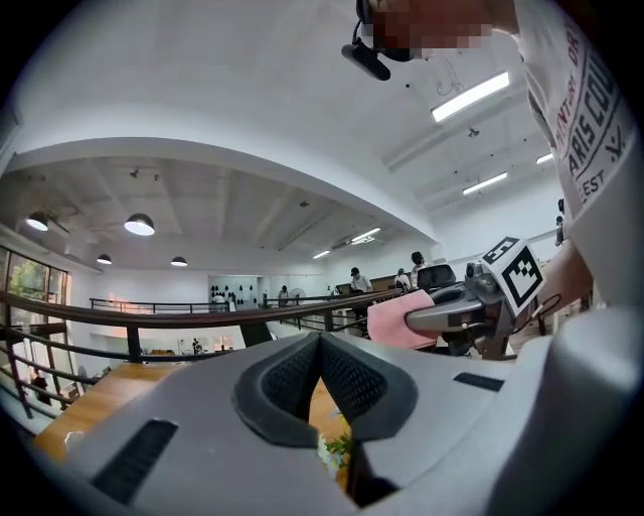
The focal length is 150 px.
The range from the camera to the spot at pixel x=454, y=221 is 3.8 m.
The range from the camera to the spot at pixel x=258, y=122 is 1.2 m.
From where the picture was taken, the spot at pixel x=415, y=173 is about 3.0 m away.
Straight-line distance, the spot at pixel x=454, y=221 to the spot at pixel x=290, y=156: 5.2 m.
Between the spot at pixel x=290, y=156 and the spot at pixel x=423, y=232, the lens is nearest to the spot at pixel x=290, y=156.
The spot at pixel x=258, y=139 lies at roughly 1.1 m from the camera.
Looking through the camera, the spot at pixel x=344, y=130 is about 2.2 m away.
